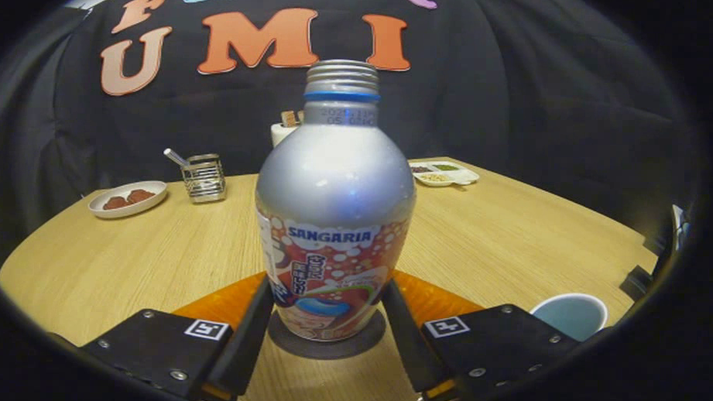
Pick the farther one: the round dark grey coaster near (289, 344) or the round wooden table near (142, 261). round wooden table
nearer the camera? the silver metal bottle near (334, 207) or the divided snack tray near (444, 173) silver metal bottle
Let me know the depth of the utensil near (203, 177). Measure in centimeters. Round it. Number only. 41
